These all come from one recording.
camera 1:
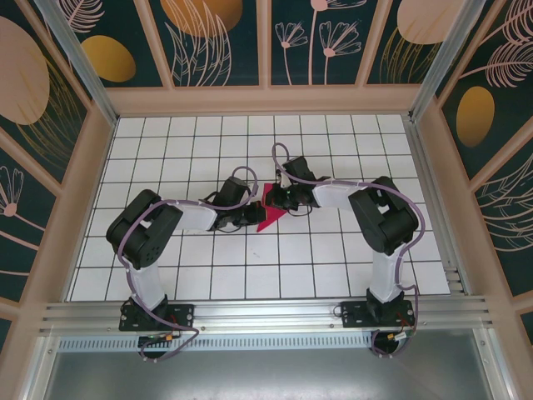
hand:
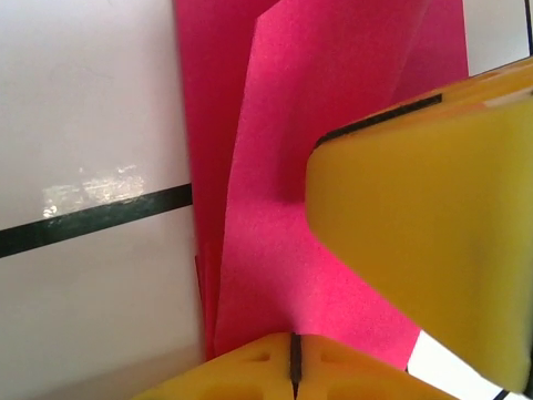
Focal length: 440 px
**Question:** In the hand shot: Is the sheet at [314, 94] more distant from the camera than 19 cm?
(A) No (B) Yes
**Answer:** (A)

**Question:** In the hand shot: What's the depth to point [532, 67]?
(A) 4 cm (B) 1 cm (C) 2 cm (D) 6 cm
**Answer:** (D)

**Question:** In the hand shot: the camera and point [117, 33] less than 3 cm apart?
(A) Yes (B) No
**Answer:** (B)

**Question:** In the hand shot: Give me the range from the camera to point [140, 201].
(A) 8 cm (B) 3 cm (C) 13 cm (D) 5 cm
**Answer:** (A)

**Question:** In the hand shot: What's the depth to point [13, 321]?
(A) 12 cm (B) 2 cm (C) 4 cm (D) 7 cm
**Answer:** (D)

